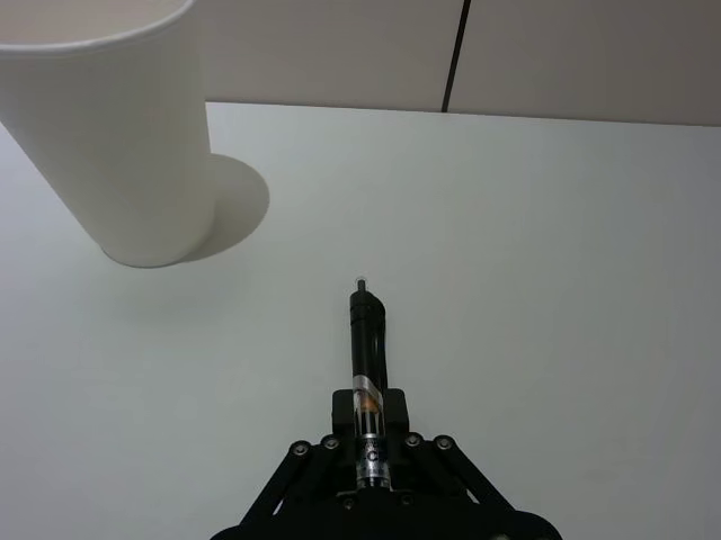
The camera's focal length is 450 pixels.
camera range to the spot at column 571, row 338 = 0.213 m
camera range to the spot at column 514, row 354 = 0.206 m
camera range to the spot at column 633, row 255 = 0.246 m
